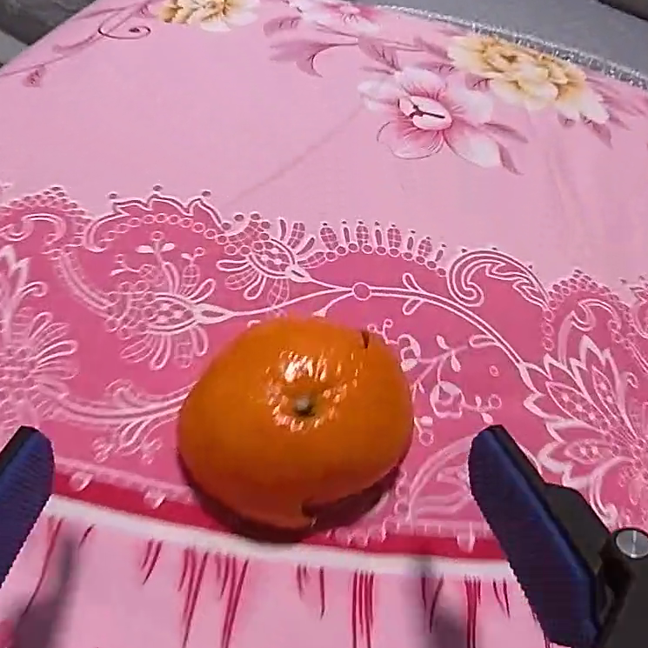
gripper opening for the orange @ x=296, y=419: 67 millimetres
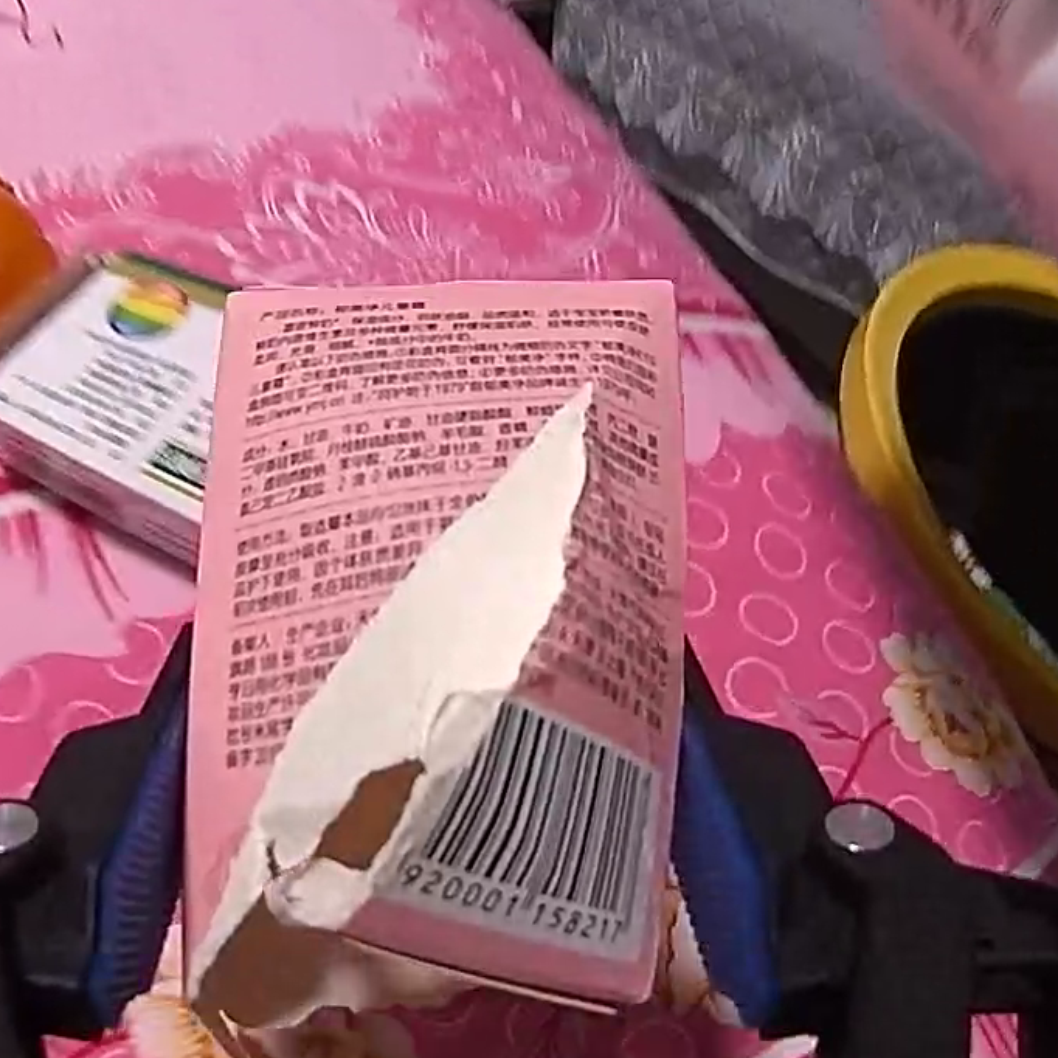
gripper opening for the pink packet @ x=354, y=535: 52 millimetres
